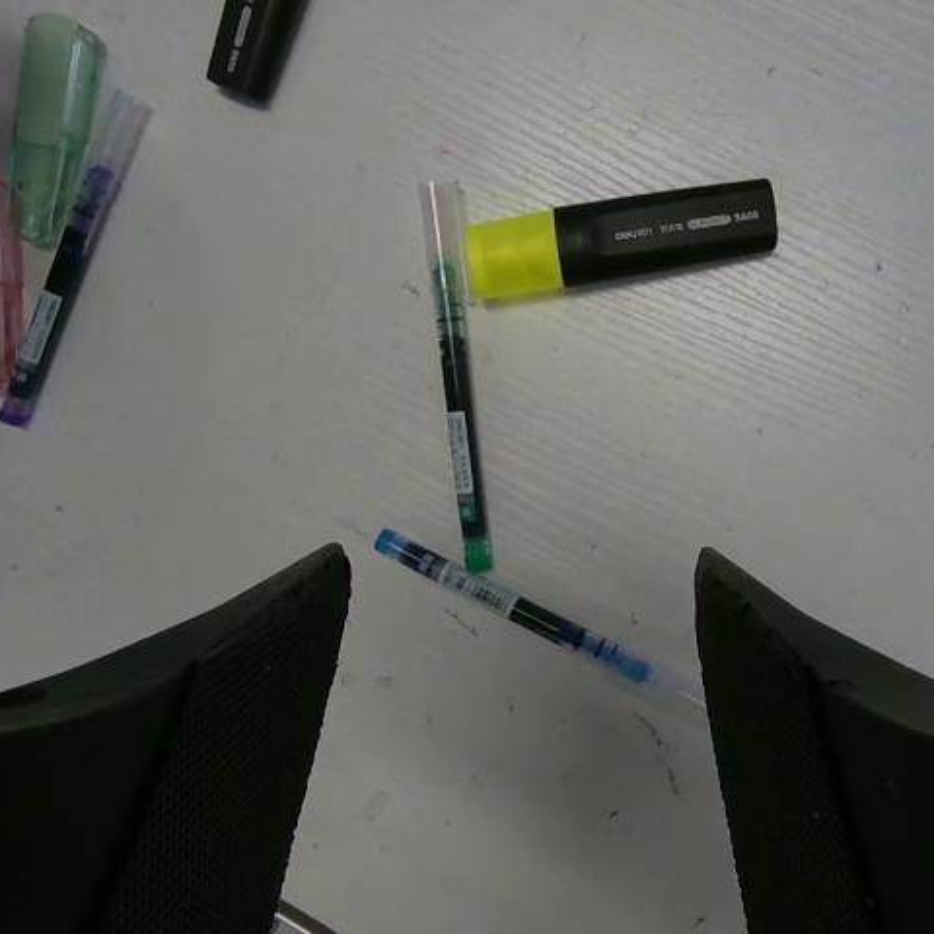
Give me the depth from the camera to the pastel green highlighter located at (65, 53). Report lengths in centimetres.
About 28.9 centimetres.
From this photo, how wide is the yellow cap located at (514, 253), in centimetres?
About 3.0 centimetres.
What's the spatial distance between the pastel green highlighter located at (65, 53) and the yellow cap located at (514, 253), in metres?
About 0.196 metres.
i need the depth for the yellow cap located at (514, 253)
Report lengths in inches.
About 10.3 inches.
